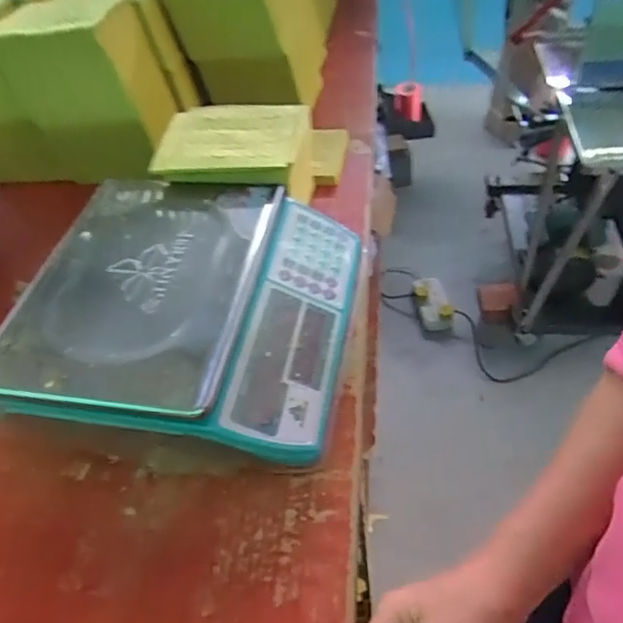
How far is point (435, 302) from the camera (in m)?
1.72
